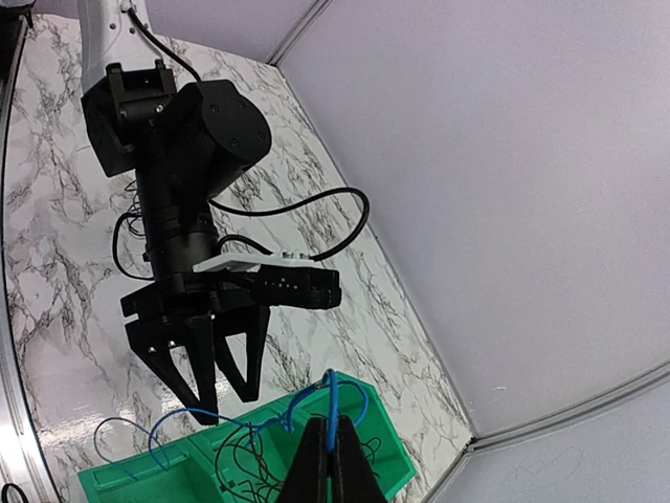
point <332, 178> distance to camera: 32.7 inches
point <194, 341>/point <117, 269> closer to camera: point <194, 341>
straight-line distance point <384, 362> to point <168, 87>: 21.2 inches
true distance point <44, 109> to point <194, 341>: 19.4 inches
